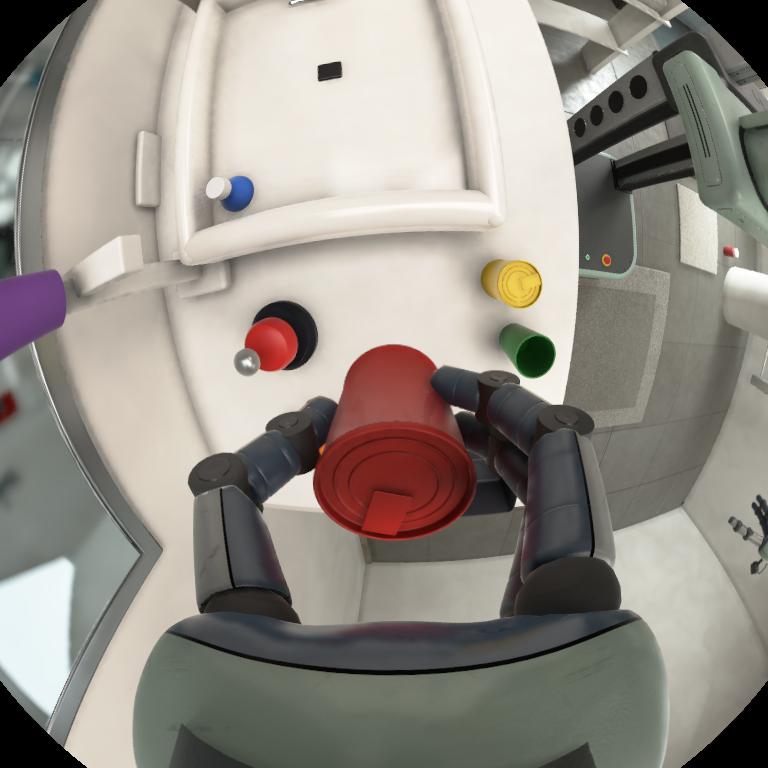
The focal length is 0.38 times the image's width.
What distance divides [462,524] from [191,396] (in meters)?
1.897

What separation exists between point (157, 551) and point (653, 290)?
212.8 centimetres

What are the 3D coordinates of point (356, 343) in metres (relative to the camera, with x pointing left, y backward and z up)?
(0.038, -0.395, 0.055)

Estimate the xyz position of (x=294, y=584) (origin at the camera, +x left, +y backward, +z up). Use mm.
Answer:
(299, -786, -670)

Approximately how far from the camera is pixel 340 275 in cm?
35.9

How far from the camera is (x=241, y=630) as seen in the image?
0.028 meters

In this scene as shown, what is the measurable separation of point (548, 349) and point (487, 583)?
2.228m

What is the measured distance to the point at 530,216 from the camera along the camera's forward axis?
30.5 cm

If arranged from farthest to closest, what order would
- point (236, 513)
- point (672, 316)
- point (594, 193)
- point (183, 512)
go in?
point (672, 316) → point (594, 193) → point (183, 512) → point (236, 513)

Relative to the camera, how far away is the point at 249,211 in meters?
0.282

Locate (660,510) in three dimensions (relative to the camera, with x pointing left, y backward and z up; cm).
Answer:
(-277.1, -179.0, -126.8)

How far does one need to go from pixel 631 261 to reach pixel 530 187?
3.310ft

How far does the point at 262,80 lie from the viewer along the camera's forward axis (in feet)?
0.661

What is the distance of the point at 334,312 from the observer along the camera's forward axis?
1.245 feet

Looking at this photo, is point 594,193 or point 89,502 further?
point 594,193

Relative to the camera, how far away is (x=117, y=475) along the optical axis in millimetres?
269

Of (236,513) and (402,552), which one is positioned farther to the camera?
(402,552)

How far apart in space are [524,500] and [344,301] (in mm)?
338

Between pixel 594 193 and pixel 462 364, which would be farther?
pixel 594 193

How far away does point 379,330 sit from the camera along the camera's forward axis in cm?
38.6

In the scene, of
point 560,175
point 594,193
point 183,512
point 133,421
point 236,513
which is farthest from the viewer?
point 594,193

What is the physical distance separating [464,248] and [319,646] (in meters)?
0.385

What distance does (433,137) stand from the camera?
0.237 metres
